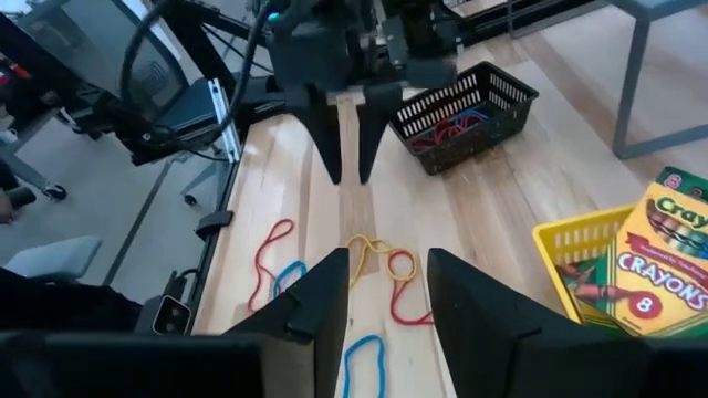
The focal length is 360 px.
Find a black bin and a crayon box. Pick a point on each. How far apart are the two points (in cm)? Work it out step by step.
Black bin: at (460, 117), depth ≈ 48.4 cm
Crayon box: at (645, 287), depth ≈ 23.5 cm
Gap across the image ≈ 17.7 cm
Depth gap = 48.4 - 23.5 = 24.9 cm
Straight-line distance = √(gap across the image² + depth gap²) = √(17.7² + 24.9²) = 30.5 cm
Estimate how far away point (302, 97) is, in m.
0.272
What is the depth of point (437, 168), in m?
0.433
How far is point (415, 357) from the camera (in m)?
0.308
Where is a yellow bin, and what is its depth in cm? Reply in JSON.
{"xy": [571, 239], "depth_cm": 28.7}
